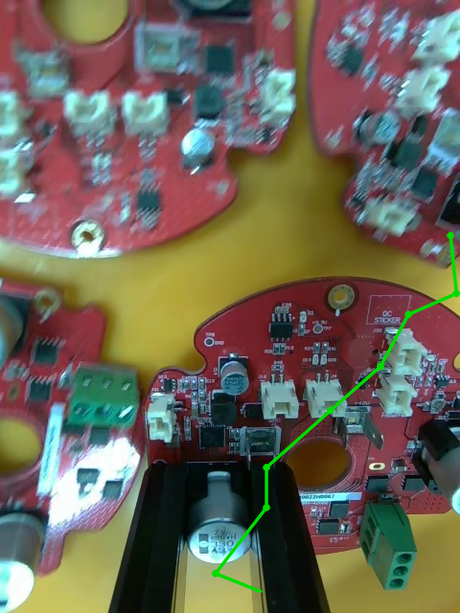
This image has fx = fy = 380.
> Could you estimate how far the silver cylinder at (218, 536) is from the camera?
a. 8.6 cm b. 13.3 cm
a
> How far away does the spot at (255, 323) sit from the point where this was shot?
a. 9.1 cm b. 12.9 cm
a
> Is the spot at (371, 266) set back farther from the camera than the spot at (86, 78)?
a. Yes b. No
a
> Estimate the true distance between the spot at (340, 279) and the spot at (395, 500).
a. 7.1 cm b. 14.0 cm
a
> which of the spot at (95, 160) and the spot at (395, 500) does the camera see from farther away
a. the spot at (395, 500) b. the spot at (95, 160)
a
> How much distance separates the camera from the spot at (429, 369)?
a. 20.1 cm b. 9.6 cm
b
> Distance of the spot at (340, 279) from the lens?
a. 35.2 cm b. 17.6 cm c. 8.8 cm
c
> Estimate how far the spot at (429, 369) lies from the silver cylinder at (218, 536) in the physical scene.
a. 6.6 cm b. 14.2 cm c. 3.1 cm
a
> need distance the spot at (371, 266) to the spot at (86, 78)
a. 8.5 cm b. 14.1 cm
a
